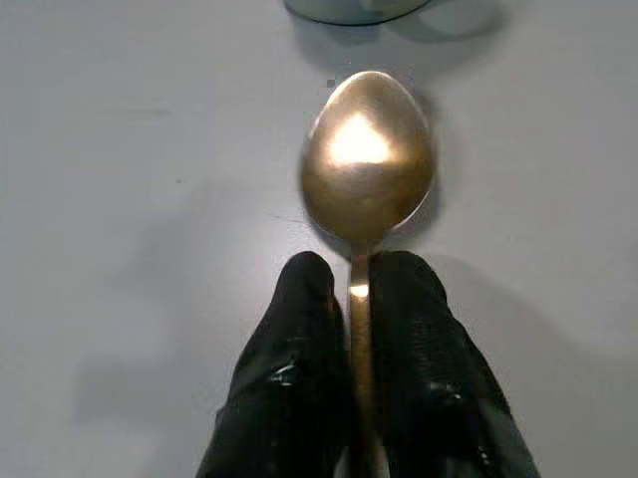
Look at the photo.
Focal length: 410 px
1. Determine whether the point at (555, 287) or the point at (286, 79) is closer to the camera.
point at (555, 287)
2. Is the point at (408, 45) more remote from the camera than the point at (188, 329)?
Yes.
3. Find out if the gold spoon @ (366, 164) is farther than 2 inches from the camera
Yes.
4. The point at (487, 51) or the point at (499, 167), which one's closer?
point at (499, 167)
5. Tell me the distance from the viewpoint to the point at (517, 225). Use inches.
4.4
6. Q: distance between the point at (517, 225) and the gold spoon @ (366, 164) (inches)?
1.8
